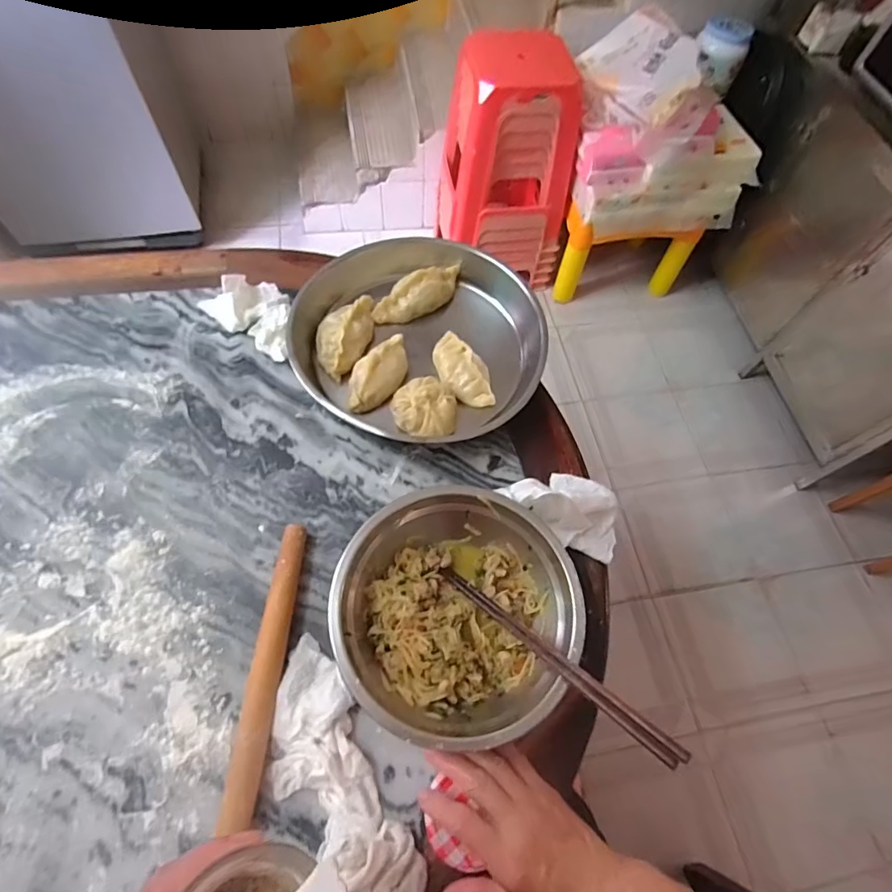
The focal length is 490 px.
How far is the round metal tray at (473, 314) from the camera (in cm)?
59.8
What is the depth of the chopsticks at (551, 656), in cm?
40.4
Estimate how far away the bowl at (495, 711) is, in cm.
43.7
